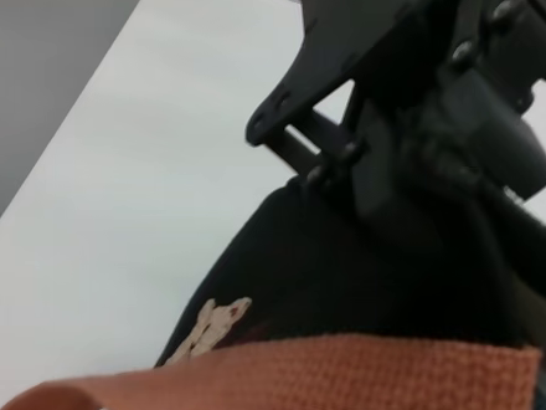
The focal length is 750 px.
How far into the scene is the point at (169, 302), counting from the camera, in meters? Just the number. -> 0.446
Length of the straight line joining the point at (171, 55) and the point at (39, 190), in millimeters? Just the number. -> 192
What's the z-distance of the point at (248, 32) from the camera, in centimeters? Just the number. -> 67.7
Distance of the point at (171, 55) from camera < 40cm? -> no
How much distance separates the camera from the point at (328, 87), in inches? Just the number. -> 6.6
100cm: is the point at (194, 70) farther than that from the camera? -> no
